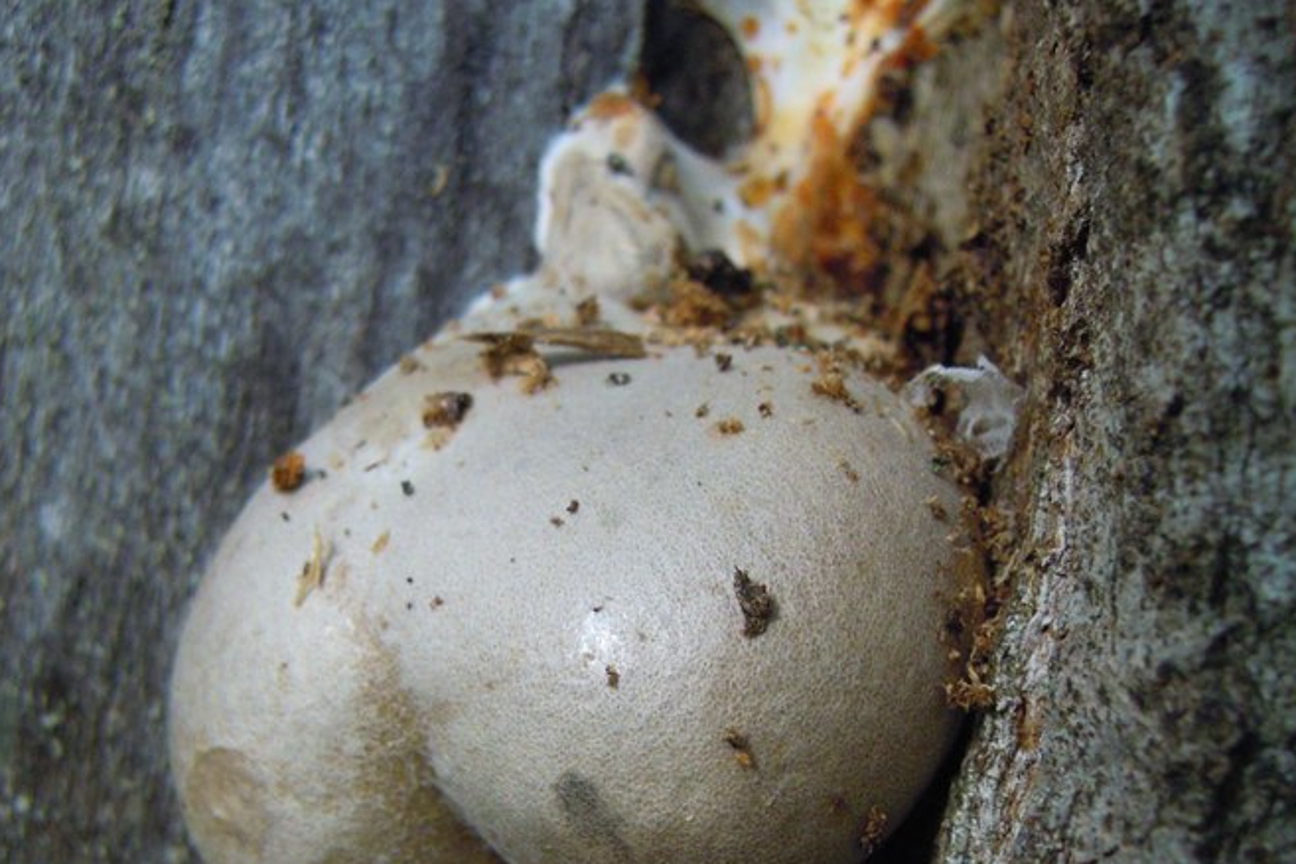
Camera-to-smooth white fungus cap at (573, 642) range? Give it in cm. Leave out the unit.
11.2
